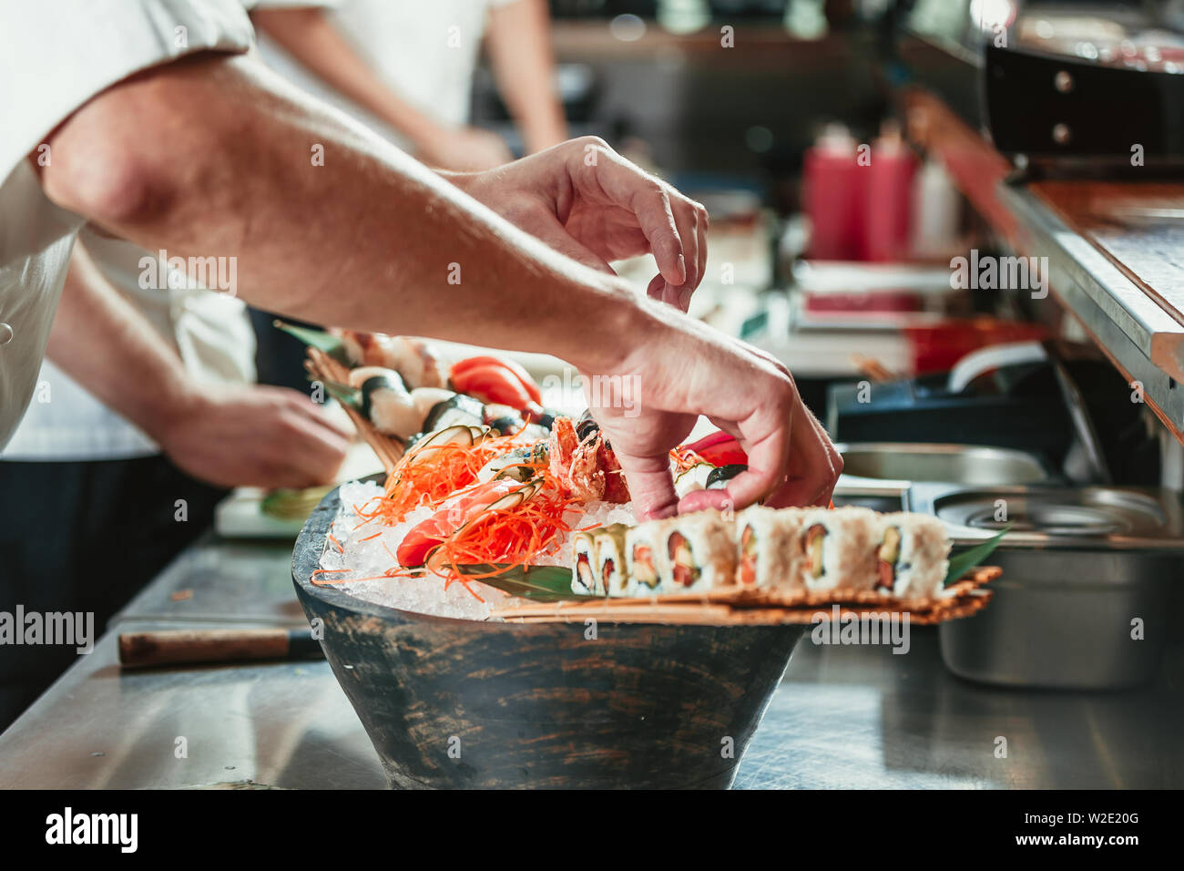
How long does the bamboo mat near (x=762, y=604) measure from end to end? In cm, please. Round it. Answer in JSON.
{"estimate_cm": 22}
narrower than 3 centimetres, the red squeeze bottle near (x=888, y=198)? Answer in JSON.
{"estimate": false}
the depth at the red squeeze bottle near (x=888, y=198)? In cm, please. Round it. Answer in JSON.
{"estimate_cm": 247}
How far apart are the shredded carrot near (x=437, y=476) and the green leaf garnish near (x=531, y=582) in real space, point to point? In cm, please. Round it. Answer in JSON.
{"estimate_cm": 15}
